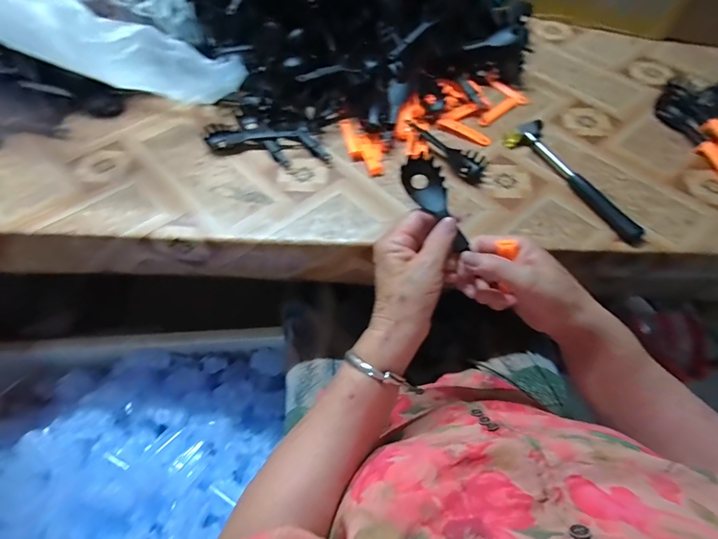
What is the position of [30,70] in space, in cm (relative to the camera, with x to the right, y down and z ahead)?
(-46.9, -28.4, 51.7)

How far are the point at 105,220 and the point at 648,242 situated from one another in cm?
63.7

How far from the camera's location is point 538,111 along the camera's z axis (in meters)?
0.553

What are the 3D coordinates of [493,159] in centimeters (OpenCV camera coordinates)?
(18.9, -15.3, 50.6)

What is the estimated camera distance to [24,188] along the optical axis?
18.01 inches

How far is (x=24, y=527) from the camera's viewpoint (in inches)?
20.89

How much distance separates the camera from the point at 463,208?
1.468 ft

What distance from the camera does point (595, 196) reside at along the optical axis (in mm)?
449

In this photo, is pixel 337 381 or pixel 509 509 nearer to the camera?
pixel 509 509

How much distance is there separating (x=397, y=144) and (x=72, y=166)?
0.436 meters

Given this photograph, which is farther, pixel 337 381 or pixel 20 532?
pixel 20 532

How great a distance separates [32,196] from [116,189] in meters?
0.100

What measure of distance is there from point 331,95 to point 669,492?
21.69 inches

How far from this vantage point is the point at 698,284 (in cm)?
48.4

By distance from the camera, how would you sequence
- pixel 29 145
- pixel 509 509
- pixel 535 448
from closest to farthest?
1. pixel 509 509
2. pixel 535 448
3. pixel 29 145

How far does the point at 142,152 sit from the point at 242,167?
14.0 centimetres

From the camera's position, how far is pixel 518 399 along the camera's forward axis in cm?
43.4

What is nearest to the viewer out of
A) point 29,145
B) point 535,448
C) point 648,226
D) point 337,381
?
point 535,448

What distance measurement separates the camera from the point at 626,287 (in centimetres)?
47.7

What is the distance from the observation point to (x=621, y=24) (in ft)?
2.135

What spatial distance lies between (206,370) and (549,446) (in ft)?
1.990

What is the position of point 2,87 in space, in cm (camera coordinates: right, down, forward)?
(-50.4, -25.7, 51.1)

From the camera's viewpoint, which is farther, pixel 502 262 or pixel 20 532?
pixel 20 532
